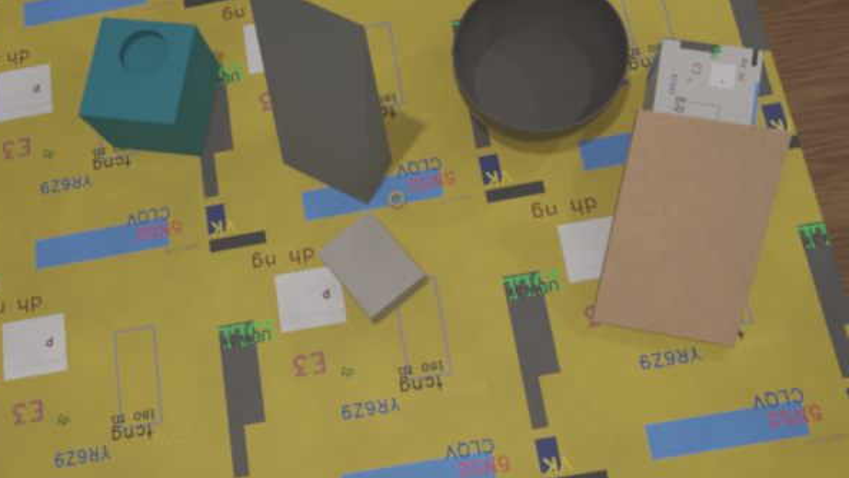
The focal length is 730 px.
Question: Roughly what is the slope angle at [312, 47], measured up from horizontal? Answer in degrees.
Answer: ~78 deg.

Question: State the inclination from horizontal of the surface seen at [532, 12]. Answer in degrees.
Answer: ~59 deg.

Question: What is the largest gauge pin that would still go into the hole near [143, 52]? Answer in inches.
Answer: ~1.2 inches.

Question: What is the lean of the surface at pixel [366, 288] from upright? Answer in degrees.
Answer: ~90 deg.

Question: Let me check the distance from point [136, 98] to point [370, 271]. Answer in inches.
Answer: ~6.8 inches.

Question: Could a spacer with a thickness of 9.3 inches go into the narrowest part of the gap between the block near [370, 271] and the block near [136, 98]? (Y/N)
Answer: N.

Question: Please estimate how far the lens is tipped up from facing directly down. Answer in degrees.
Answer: ~17 deg.

